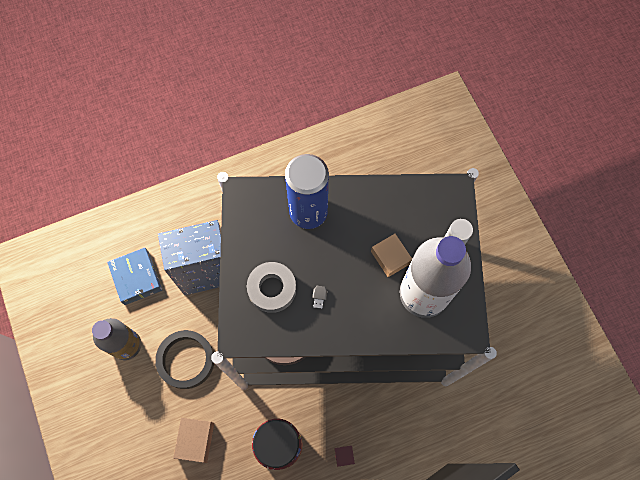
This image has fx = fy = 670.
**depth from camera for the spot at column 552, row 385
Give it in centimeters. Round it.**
119

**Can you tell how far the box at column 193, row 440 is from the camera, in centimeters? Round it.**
112

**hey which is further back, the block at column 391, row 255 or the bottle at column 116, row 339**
bottle

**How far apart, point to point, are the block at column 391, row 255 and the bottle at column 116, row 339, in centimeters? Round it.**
49

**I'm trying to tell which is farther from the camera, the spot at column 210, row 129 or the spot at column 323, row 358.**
spot at column 210, row 129

